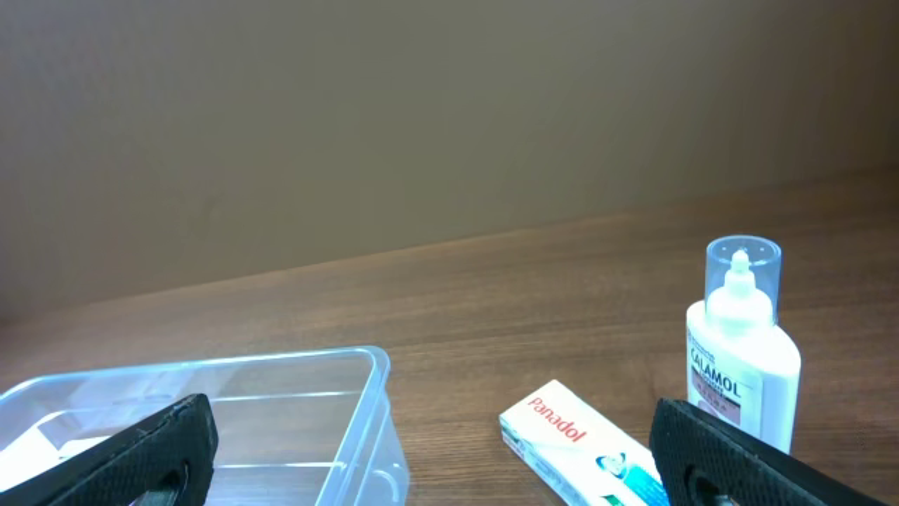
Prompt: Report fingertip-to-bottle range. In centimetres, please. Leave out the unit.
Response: 18.3

